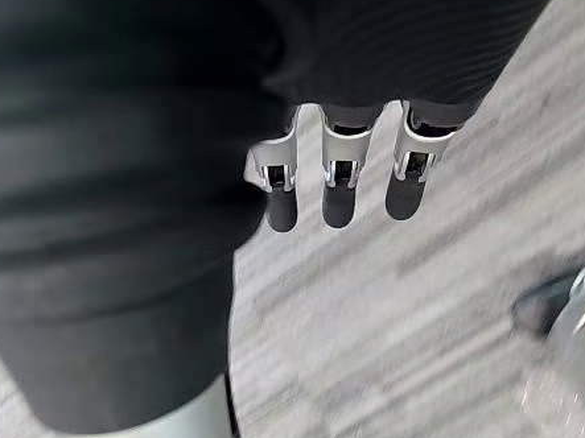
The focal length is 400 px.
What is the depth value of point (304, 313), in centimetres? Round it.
About 61 cm
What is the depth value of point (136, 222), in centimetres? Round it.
About 5 cm
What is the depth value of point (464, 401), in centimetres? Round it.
About 51 cm
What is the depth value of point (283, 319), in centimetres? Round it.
About 62 cm
